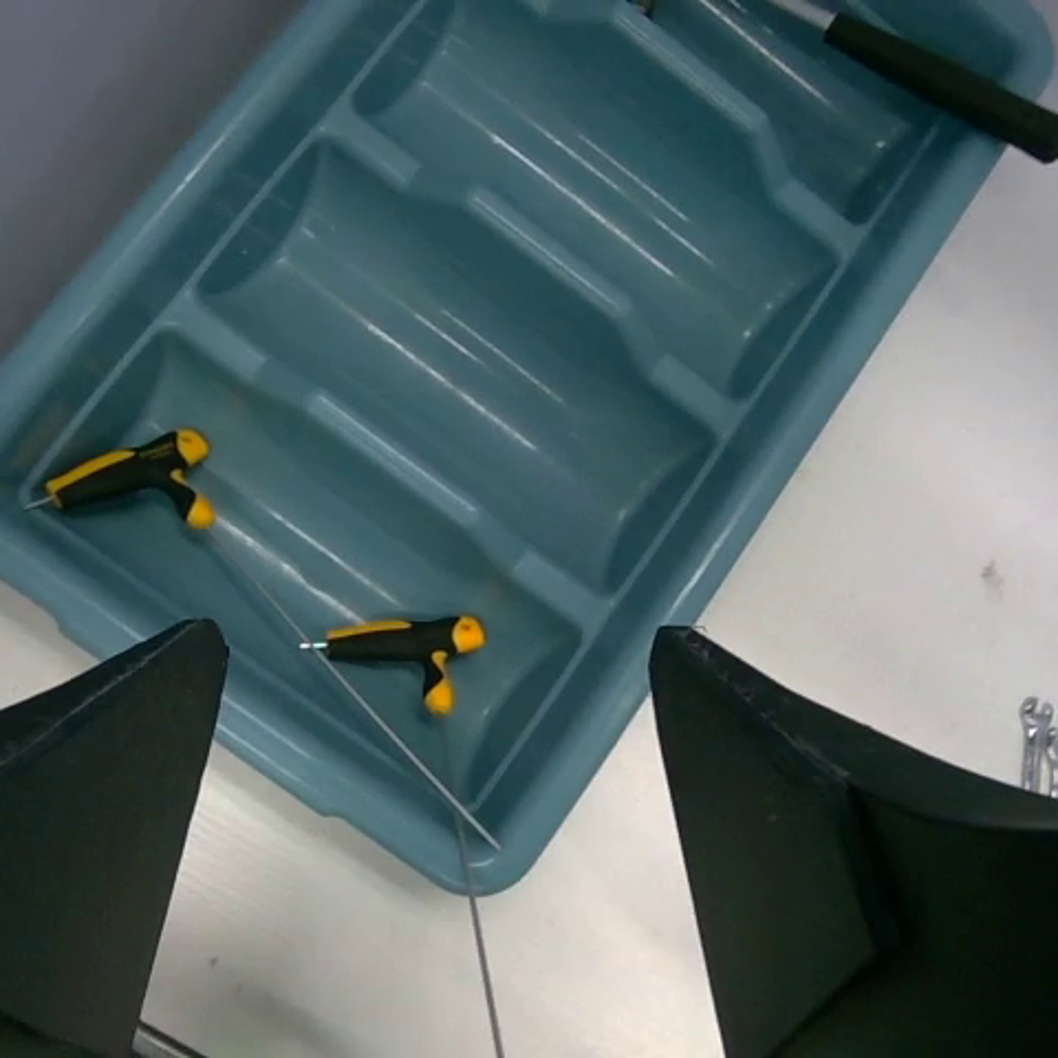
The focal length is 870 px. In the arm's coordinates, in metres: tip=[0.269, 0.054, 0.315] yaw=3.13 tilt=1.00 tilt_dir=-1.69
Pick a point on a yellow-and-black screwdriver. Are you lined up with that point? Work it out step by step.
Yellow-and-black screwdriver: at (159, 463)
Spot straight below the gripper: (361, 639)
Gap right in the picture ~ -0.096 m
Gap up in the picture ~ 0.081 m
Picture right, in the arm's axes = (cos(yaw), sin(yaw)) = (cos(3.13), sin(3.13)) = (-1.000, 0.012)
Picture up, in the arm's axes = (-sin(yaw), cos(yaw)) = (-0.012, -1.000)
Move = gap right * picture right + gap up * picture up = -0.096 * (-1.000, 0.012) + 0.081 * (-0.012, -1.000) = (0.095, -0.082) m
Target = tip + move = (0.269, 0.054) + (0.095, -0.082) = (0.364, -0.028) m
Distance to move = sqrt(0.095**2 + (-0.082)**2) = 0.125 m
Lined up (within 0.02 m)? 0.125 >= 0.02, so no
